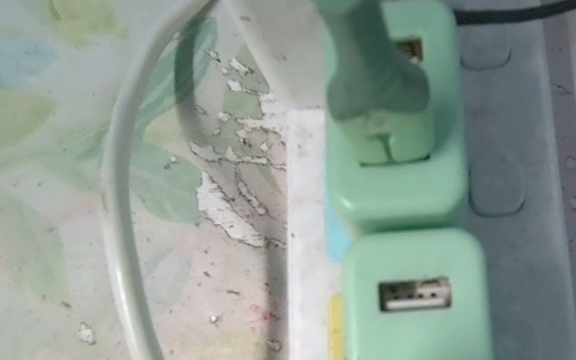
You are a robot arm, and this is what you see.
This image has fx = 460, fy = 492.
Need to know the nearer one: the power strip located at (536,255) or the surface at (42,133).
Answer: The power strip located at (536,255)
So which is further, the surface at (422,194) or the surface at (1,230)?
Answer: The surface at (1,230)
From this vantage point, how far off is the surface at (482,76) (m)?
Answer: 0.134 meters
